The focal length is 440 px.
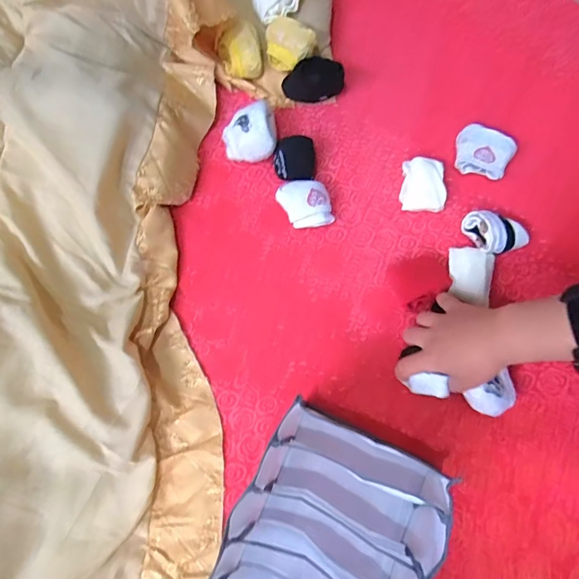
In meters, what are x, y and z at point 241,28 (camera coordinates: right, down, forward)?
(-0.071, -0.386, 0.649)

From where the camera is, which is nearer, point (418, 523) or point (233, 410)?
point (418, 523)

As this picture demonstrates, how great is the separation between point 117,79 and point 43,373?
0.381 meters

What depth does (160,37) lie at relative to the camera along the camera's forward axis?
65.2cm

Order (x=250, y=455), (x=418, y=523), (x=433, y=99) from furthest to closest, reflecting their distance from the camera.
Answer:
(x=433, y=99) → (x=250, y=455) → (x=418, y=523)

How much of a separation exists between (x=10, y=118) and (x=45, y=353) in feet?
1.041

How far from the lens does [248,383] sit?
1.835 feet

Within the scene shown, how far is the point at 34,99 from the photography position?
564mm

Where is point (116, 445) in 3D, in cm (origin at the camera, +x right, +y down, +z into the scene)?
(-19.7, 17.7, 50.1)

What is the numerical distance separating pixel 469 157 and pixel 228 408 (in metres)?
0.462

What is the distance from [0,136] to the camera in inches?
22.75

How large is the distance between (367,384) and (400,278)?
143 millimetres

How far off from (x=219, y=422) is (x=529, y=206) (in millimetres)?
507

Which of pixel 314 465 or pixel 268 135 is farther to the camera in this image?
pixel 268 135

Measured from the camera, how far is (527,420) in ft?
1.715

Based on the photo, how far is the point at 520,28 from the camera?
70.2 centimetres

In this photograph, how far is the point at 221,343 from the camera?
0.573 meters

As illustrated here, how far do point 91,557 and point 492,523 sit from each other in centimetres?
44.9

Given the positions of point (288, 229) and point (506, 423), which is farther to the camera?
point (288, 229)

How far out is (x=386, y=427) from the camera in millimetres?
536

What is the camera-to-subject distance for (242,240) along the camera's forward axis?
616 mm

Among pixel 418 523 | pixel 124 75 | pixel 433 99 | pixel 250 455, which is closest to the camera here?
pixel 418 523

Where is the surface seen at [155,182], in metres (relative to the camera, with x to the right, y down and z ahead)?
(-0.179, -0.143, 0.587)
